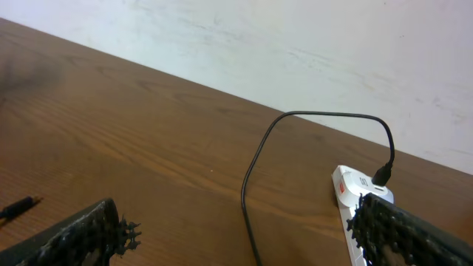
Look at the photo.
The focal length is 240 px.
Q: I'm aiming for the white adapter: left or right from here?
A) left
B) right
A: B)
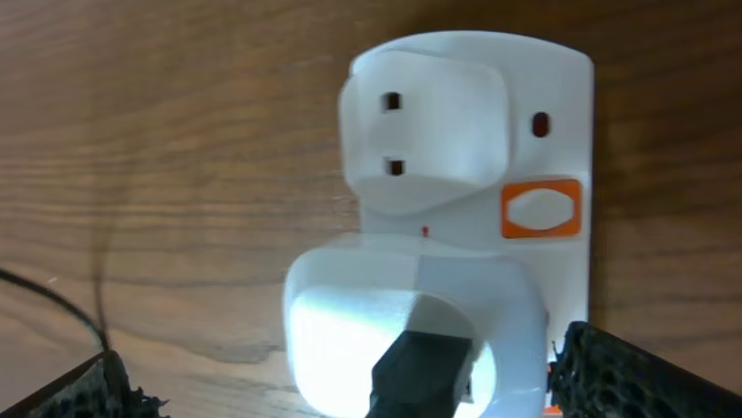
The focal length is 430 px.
Q: I'm aiming for the white adapter at (467, 102): left or right from here?
A) right
B) left
A: A)
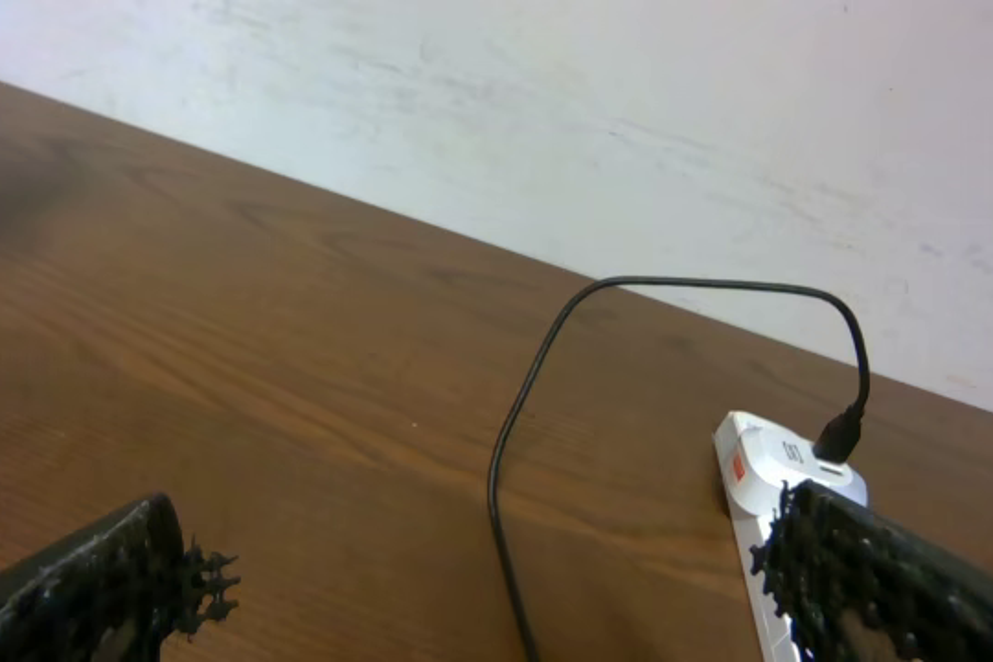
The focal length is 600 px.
Q: I'm aiming for the white adapter: left or right from here?
A) right
B) left
A: A)
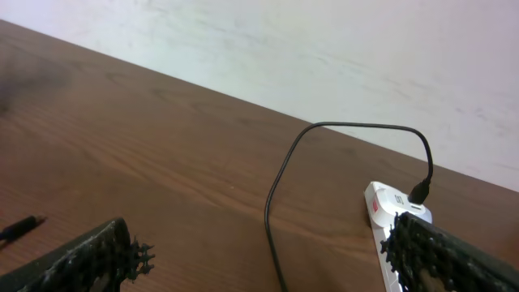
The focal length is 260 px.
Q: I'm aiming for the white adapter: left or right from here?
A) right
B) left
A: A)
